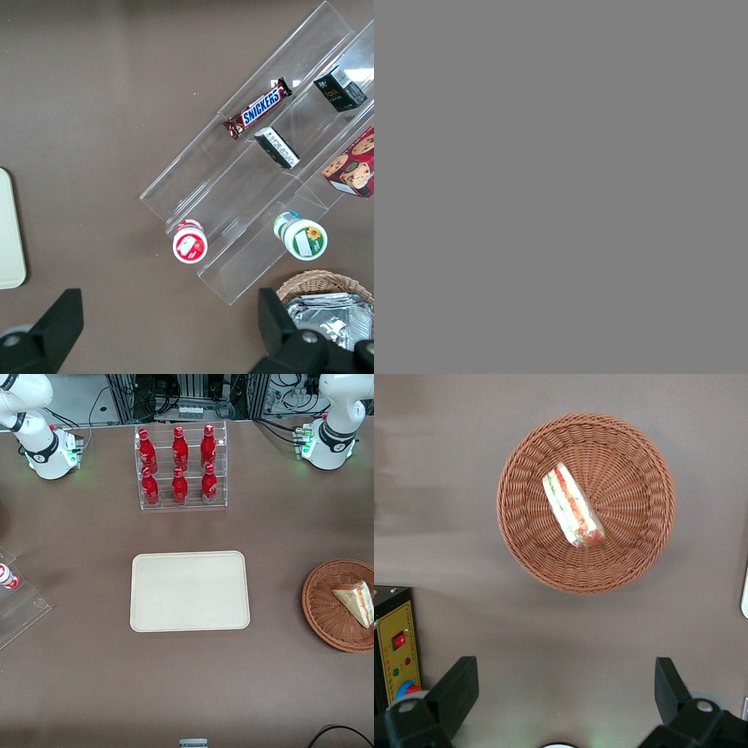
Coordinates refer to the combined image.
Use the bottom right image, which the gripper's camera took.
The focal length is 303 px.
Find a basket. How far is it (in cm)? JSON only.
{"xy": [643, 467], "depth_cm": 50.8}
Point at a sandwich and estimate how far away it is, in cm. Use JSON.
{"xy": [572, 506], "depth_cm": 45.3}
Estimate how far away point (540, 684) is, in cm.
64.8
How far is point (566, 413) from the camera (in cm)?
51.0
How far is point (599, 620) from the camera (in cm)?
60.6
